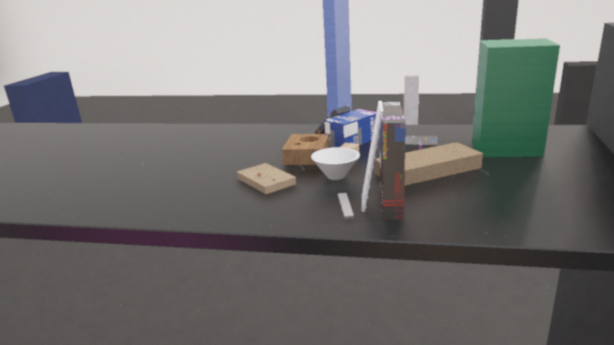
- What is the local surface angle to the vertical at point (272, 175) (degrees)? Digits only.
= 90
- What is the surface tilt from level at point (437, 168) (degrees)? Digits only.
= 89
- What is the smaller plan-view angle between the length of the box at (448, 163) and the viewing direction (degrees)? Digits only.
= 69
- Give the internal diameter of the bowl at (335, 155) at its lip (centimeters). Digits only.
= 7.7
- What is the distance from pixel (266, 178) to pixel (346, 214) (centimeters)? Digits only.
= 19.2
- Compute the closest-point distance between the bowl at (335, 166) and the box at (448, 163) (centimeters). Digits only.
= 3.1
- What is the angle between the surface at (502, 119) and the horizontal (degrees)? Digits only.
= 90
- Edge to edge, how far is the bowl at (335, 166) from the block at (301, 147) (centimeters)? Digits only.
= 2.7
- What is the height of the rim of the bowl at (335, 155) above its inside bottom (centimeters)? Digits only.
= 3.8
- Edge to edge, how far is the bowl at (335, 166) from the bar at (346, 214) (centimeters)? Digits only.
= 5.7
